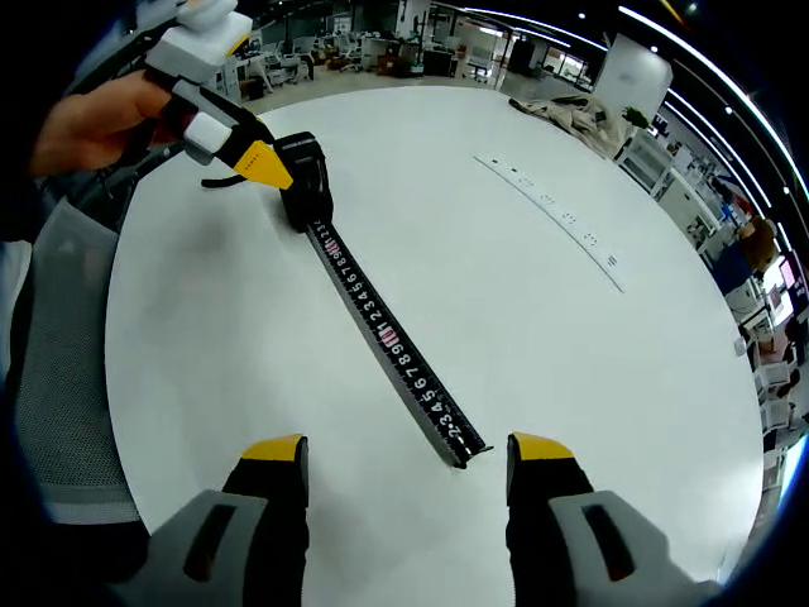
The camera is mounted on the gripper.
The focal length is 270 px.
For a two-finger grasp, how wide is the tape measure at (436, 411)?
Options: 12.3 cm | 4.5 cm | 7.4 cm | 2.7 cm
2.7 cm
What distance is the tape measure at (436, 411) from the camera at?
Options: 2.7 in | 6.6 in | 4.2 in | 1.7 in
6.6 in
